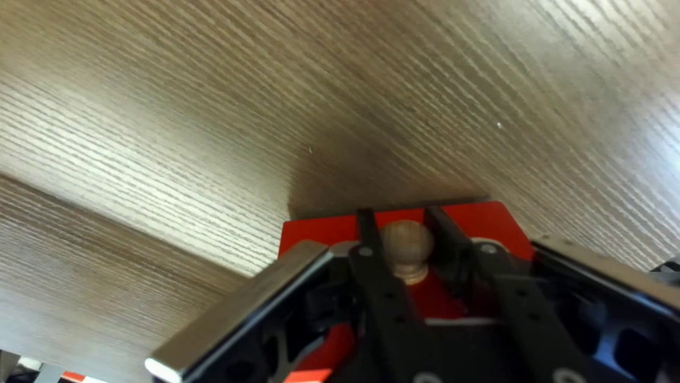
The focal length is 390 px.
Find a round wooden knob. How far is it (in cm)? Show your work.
Location: (407, 235)
Opposite edges: (404, 220), (415, 283)
Apparent size = sqrt((415 - 404)**2 + (283 - 220)**2) = 64 px
True size ~ 2.6 cm
Depth = focal length * true size / apparent size = 390 * 2.6 / 64 = 15.8 cm
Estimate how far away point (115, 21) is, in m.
0.16
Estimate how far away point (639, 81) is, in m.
0.17
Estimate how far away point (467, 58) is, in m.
0.17
